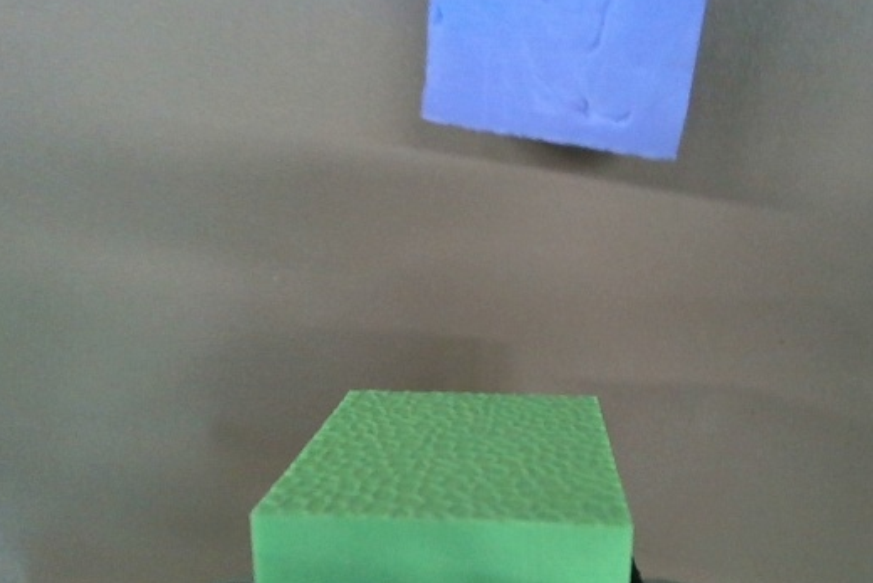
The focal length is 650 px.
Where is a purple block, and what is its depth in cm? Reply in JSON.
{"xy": [569, 5], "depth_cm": 13.6}
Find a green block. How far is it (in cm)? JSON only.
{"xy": [457, 518], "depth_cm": 10.4}
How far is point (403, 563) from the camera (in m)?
0.10
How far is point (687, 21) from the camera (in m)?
0.13
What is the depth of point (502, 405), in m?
0.16
